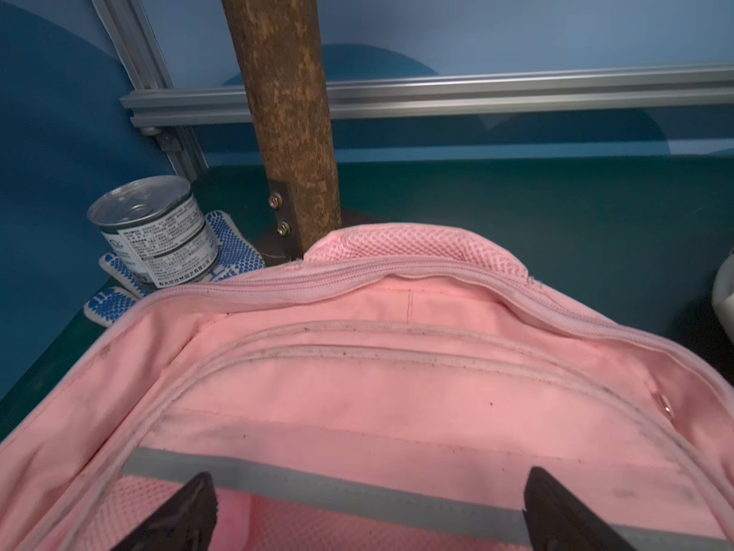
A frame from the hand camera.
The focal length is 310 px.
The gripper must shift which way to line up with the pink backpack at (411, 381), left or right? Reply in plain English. To bring the tool in line with the pink backpack at (411, 381), nudge it right.
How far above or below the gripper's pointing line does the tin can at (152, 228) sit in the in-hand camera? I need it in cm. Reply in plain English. The TCP, moving up or down in the tool frame to center on the tin can at (152, 228), needs to go 2.5cm up.
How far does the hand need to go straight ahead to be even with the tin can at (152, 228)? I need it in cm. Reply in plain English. The tin can at (152, 228) lies ahead of the gripper tips, along the gripper axis, by 14.7cm.
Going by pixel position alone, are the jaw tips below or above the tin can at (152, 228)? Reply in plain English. The jaw tips appear below the tin can at (152, 228) in the picture.
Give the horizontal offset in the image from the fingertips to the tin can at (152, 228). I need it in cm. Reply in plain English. Taken left-right from the claw, the tin can at (152, 228) is located 15.4cm left.
